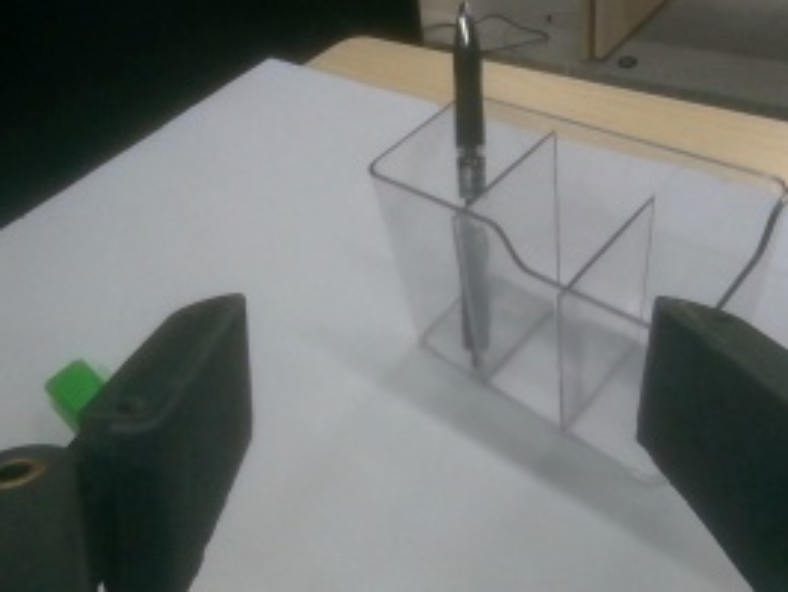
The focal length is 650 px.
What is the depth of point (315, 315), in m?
0.34
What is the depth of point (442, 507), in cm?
25.0
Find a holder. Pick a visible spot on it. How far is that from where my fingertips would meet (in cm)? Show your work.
Where the fingertips would meet: at (438, 330), depth ≈ 11.2 cm
Holder: at (537, 285), depth ≈ 20.8 cm
Ahead = object depth − fingertip depth = 20.8 − 11.2 = 9.6 cm
Right of the fingertips ≈ 4.0 cm
Down from the fingertips ≈ -0.9 cm
Distance = √(ahead² + right² + down²) = √(9.6² + 4.0² + (-0.9)²) = 10.4 cm
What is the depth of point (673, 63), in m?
1.70
